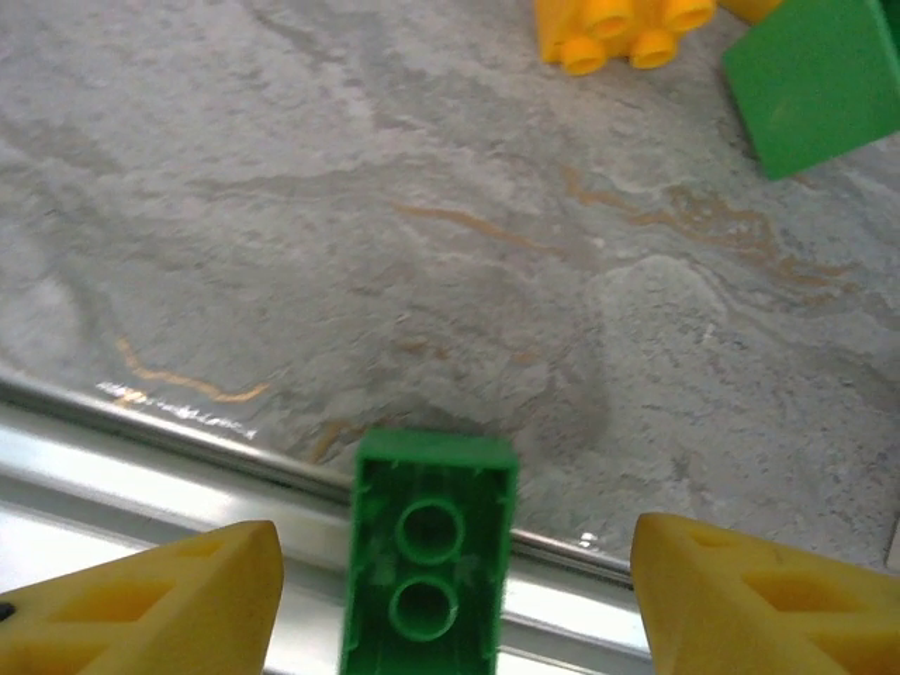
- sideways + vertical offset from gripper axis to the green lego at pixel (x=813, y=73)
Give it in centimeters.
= right by 6.8, then up by 7.3
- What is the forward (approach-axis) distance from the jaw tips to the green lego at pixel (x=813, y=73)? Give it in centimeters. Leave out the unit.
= 4.6
